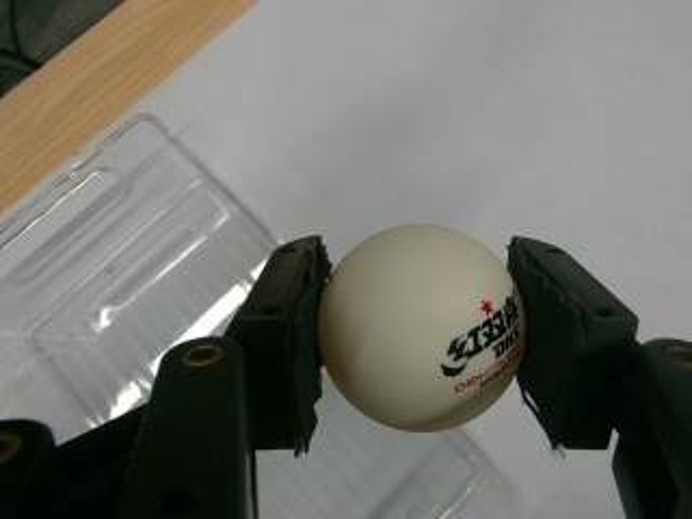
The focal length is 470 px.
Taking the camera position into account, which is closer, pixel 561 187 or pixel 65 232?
pixel 561 187

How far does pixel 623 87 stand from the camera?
11.61 inches

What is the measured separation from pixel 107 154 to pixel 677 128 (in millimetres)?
375

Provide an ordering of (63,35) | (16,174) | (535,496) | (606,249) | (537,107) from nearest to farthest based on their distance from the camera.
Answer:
(535,496) < (606,249) < (537,107) < (16,174) < (63,35)

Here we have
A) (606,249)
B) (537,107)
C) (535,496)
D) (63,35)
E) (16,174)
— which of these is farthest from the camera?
(63,35)

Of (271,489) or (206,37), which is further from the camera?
(206,37)

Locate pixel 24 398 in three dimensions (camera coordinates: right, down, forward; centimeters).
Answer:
(-19.3, 8.4, 29.0)

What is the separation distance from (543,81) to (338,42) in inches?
5.56

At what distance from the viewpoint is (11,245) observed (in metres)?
0.315

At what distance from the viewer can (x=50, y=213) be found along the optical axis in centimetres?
31.7

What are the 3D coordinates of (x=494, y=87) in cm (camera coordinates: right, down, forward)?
(9.8, -11.4, 30.4)

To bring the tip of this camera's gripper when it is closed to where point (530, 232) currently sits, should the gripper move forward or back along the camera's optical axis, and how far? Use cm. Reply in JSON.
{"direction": "forward", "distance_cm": 16.9}

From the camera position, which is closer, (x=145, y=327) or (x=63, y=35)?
(x=145, y=327)

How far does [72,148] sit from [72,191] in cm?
4.8

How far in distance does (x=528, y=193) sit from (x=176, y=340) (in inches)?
9.22

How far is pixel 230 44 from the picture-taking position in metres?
0.332

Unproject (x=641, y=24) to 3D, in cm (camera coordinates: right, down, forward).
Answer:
(20.0, -15.9, 30.4)

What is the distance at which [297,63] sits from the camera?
323 mm

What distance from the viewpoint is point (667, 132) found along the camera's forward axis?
0.935 ft

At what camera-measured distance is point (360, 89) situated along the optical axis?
31.3 centimetres

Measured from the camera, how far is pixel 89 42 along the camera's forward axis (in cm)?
37.0

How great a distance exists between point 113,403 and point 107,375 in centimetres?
1.7

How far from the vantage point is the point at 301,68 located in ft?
1.055

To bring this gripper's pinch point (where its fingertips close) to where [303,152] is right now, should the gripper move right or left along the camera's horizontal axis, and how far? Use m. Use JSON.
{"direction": "left", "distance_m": 0.043}

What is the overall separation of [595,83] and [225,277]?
0.270m

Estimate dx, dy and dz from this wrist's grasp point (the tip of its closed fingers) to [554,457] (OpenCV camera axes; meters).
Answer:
(0.098, 0.102, 0.138)

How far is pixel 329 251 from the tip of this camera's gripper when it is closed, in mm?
181
